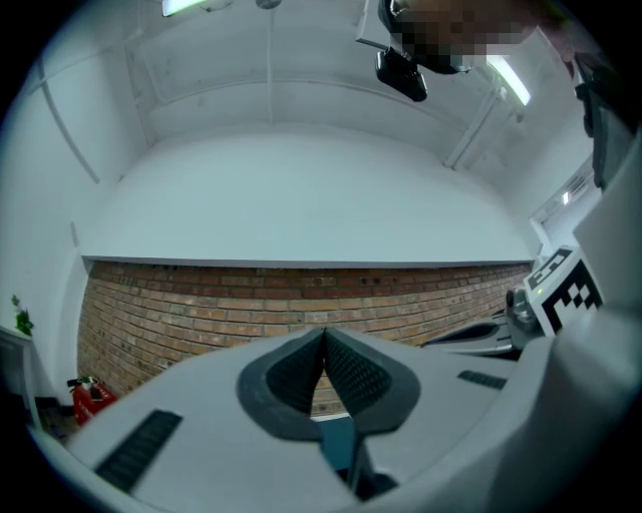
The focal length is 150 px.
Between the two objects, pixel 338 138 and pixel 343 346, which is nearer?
pixel 343 346

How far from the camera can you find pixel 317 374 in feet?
0.318

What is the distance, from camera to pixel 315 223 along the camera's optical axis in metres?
0.723

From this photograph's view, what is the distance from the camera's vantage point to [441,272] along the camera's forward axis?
0.864 metres

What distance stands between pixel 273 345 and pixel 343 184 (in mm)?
965

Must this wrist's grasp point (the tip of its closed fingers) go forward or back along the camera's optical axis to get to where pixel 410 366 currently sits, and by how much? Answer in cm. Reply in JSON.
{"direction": "back", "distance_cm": 5.4}

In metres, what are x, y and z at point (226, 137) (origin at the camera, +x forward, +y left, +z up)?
(1.061, 0.892, 1.103)

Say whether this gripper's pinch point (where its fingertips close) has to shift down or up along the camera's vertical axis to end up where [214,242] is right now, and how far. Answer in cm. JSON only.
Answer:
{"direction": "up", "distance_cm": 11.0}

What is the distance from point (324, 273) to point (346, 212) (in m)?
0.339

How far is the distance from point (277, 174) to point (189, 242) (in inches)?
24.93

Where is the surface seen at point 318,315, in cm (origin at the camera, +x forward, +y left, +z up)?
(66.9, 1.5, -27.6)

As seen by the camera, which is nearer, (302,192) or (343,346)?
(343,346)

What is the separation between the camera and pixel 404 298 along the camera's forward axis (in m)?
0.754

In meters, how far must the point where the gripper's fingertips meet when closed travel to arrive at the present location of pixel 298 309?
0.605

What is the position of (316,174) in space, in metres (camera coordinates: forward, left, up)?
(0.904, 0.033, 0.518)

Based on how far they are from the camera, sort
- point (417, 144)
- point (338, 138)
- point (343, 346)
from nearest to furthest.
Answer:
point (343, 346) → point (338, 138) → point (417, 144)

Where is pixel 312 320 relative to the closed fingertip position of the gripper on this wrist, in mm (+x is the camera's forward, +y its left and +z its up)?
(545, 50, -242)

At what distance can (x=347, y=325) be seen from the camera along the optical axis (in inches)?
26.08

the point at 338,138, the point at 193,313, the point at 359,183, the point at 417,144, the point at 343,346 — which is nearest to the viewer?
the point at 343,346

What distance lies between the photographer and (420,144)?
1.512 meters

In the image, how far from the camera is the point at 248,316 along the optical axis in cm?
62.5

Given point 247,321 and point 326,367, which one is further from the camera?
point 247,321

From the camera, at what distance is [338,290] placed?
2.413 ft

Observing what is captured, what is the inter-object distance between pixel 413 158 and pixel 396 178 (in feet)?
2.121

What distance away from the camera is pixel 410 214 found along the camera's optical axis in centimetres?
86.1

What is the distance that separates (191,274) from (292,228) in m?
0.609

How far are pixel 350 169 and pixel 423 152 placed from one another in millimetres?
1364
